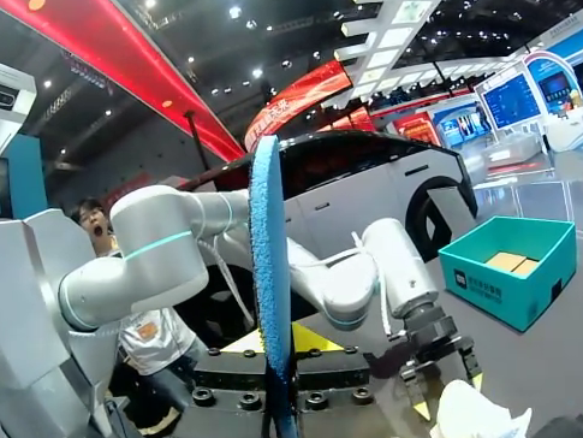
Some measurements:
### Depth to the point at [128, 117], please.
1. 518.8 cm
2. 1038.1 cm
1.

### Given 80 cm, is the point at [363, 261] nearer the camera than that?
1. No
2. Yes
2.

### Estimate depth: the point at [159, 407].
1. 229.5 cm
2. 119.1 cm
2.

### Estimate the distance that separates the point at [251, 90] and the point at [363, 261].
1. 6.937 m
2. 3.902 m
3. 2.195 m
1.

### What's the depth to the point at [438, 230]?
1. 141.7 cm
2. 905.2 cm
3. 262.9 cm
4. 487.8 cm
3.

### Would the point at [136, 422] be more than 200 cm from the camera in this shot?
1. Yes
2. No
2.

